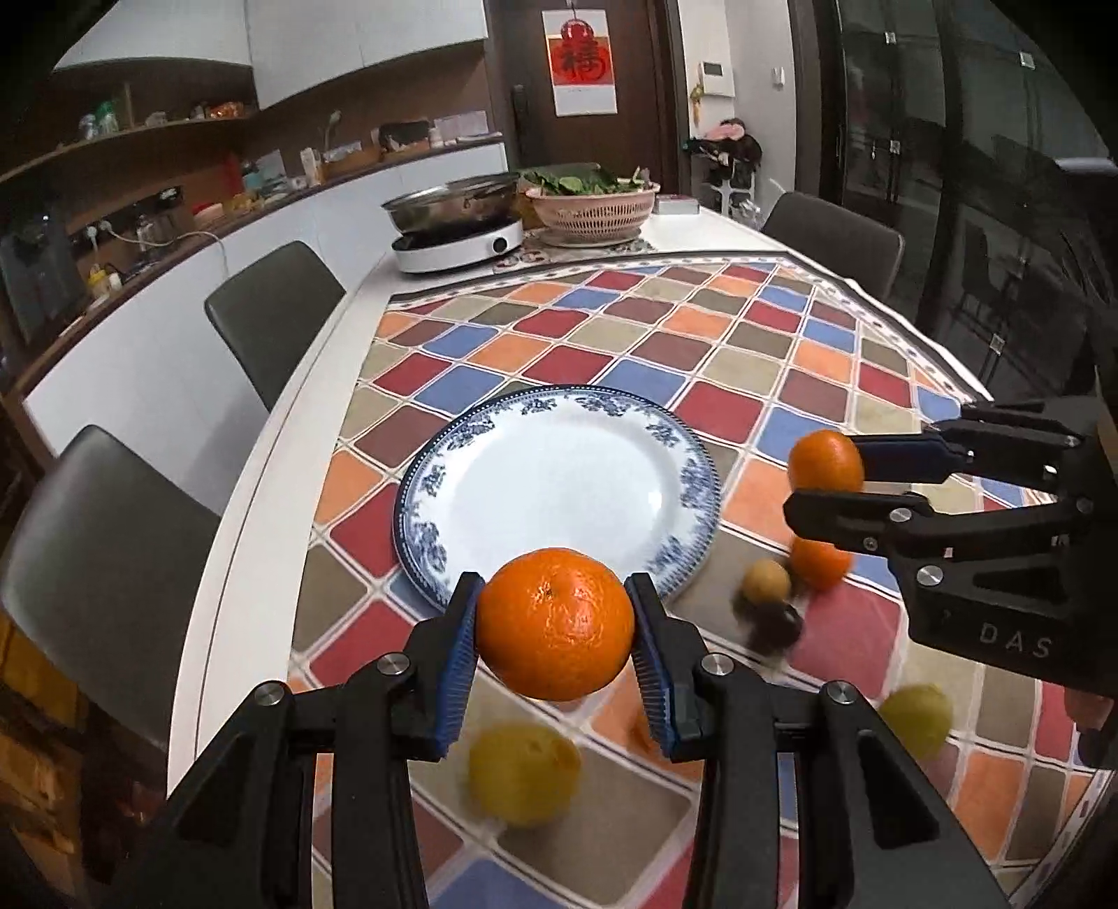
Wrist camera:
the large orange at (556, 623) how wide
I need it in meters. 0.036
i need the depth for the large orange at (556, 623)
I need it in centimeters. 8.5
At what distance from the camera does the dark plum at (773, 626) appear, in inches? 7.3
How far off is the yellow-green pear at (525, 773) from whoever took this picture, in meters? 0.135
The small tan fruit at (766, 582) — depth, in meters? 0.203
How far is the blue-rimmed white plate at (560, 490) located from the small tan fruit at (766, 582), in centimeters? 14.7
